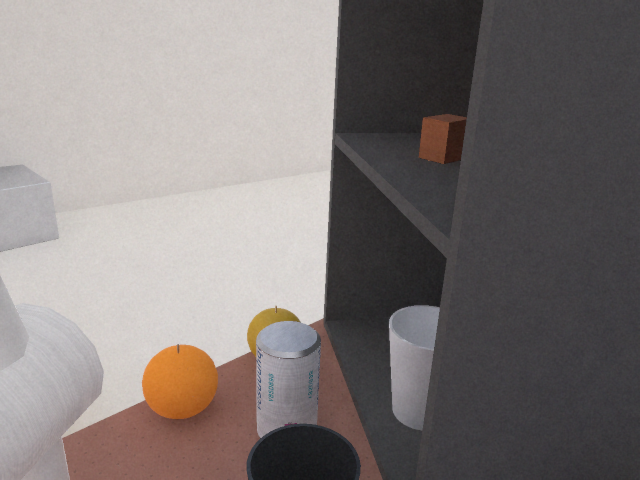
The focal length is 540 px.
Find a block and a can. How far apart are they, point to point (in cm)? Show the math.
Block: at (442, 138), depth ≈ 55.0 cm
Can: at (287, 375), depth ≈ 53.1 cm
Difference across the image ≈ 28.3 cm
Depth difference = 55.0 − 53.1 = 1.9 cm
Distance = √(difference across the image² + depth difference²) = √(28.3² + 1.9²) = 28.4 cm
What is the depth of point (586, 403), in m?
0.432
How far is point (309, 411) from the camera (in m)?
0.560
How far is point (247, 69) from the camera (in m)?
4.053
